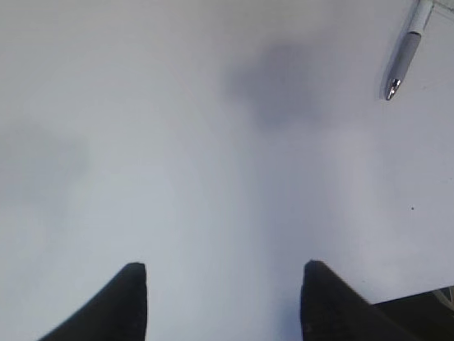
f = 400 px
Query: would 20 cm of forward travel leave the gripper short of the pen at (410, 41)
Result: yes
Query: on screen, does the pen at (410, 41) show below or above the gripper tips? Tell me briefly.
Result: The pen at (410, 41) appears above the gripper tips in the shot.
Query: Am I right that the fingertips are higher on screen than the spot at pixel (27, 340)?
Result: Yes.
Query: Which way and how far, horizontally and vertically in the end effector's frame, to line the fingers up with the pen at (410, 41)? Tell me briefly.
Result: Move the gripper 14.9 cm right and 6.2 cm up.
